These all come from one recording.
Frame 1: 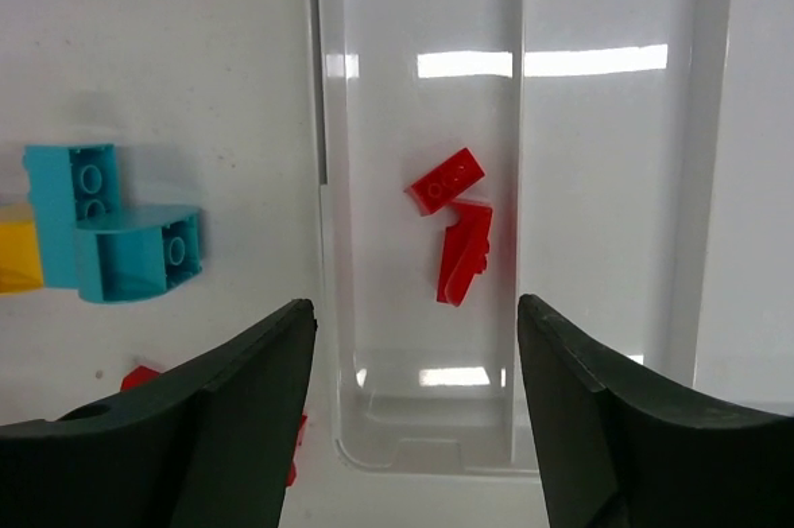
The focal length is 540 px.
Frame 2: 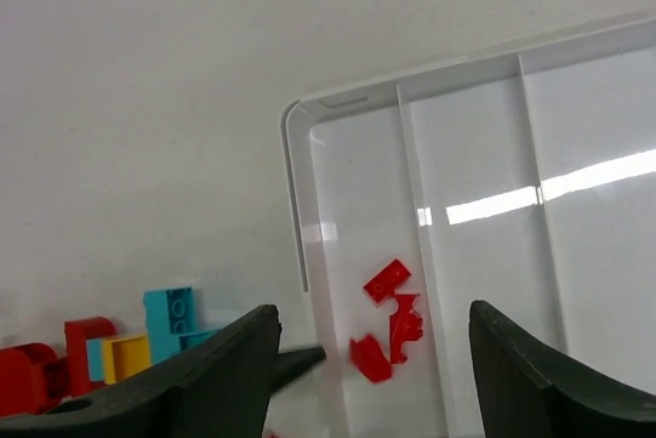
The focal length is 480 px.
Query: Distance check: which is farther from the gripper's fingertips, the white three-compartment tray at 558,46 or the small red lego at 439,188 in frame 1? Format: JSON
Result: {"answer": "white three-compartment tray"}
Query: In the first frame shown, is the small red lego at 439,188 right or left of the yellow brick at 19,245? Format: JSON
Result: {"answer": "right"}
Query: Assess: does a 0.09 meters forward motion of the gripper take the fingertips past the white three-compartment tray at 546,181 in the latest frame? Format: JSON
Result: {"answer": false}
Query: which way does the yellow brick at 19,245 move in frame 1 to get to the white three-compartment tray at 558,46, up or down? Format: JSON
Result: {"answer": "up"}
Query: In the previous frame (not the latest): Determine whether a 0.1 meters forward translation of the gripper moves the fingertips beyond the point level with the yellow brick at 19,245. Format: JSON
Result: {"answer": true}
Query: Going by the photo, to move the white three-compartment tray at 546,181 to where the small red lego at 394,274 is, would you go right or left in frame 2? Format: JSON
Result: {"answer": "left"}
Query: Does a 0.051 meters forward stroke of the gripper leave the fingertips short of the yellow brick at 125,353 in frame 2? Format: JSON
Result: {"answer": true}
